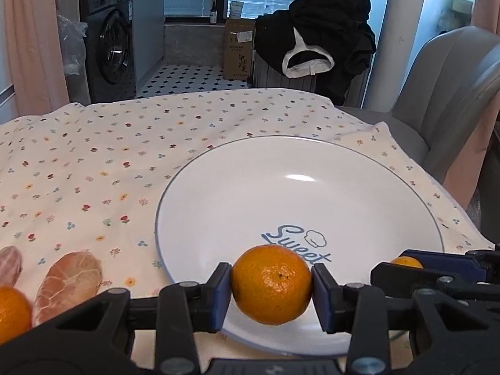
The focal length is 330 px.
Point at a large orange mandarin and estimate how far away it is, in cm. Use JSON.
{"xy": [271, 284], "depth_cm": 13.2}
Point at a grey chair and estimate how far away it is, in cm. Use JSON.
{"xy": [452, 93], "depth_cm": 91.4}
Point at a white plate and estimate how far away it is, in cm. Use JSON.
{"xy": [232, 181], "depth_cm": 27.6}
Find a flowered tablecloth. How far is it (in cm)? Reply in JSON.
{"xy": [56, 172], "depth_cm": 28.8}
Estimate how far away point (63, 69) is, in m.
1.022
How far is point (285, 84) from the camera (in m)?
1.183
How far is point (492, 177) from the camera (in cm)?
108.2
